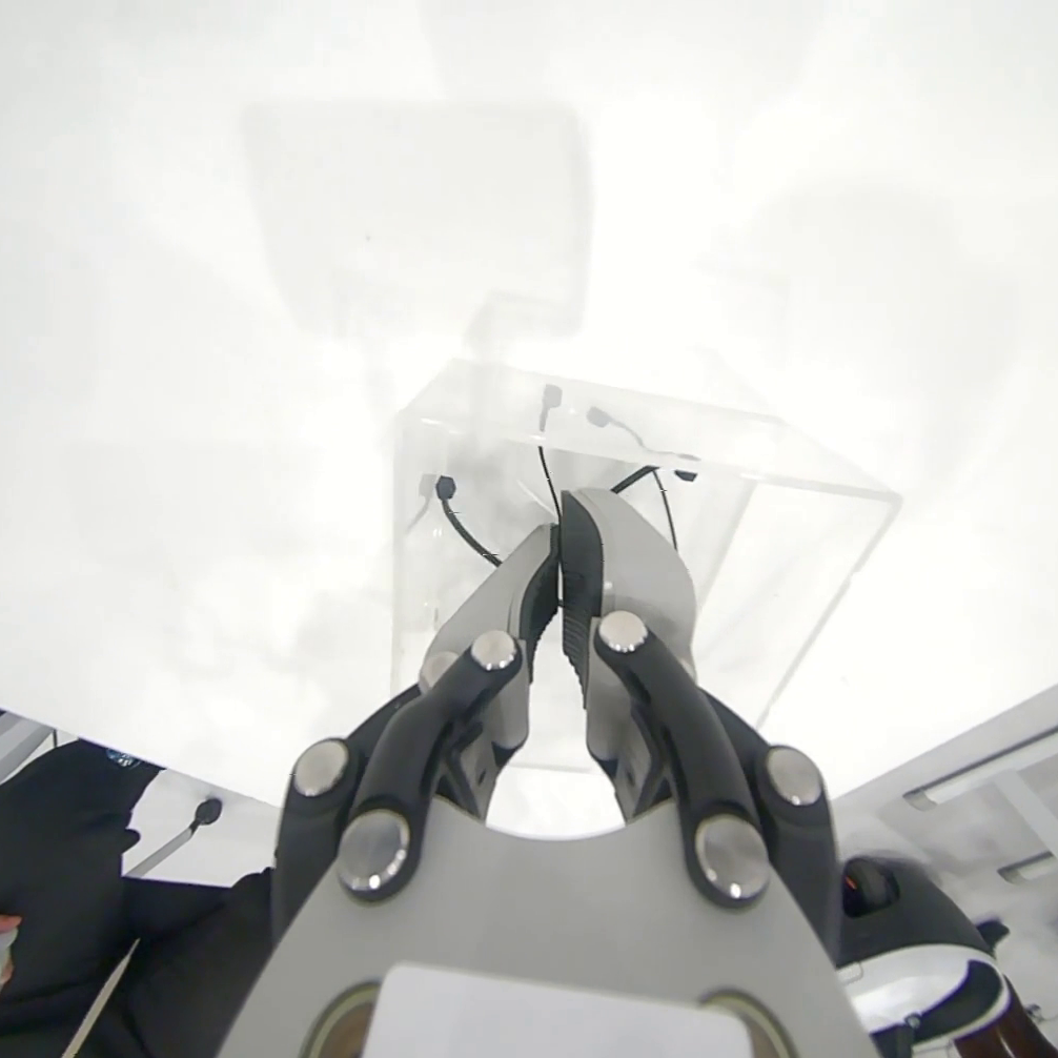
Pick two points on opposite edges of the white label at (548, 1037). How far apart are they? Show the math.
True size ~ 3.4 cm
Edges: (368, 1037), (748, 1037)
Size in the image = 748 - 368 = 380 px
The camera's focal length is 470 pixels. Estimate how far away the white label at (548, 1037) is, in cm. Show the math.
Distance from the camera = focal length * true size / size in the image = 470 * 3.4 / 380 = 4.2 cm
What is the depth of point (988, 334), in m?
0.114
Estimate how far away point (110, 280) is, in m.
0.103
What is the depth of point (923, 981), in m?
1.296
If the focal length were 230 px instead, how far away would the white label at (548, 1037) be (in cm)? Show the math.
Distance from the camera = focal length * true size / size in the image = 230 * 3.4 / 380 = 2.1 cm
